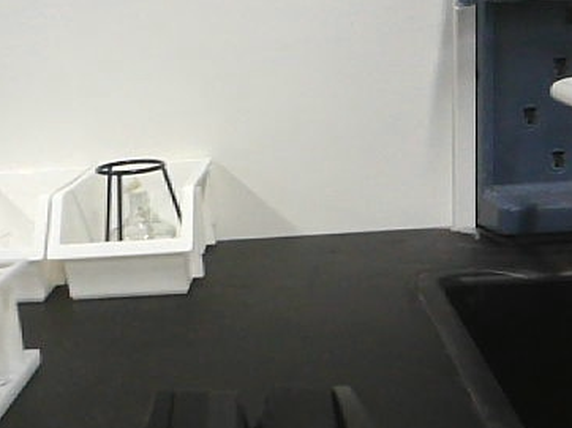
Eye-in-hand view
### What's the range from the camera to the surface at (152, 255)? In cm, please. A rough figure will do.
81 centimetres

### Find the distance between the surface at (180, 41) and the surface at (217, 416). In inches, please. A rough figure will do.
37 inches

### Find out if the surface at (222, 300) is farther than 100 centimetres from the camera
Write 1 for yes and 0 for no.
0

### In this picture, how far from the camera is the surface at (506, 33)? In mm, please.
959 millimetres

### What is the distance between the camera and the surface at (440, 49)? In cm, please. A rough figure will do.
100 centimetres

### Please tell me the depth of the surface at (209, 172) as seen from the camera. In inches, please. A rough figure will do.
41 inches

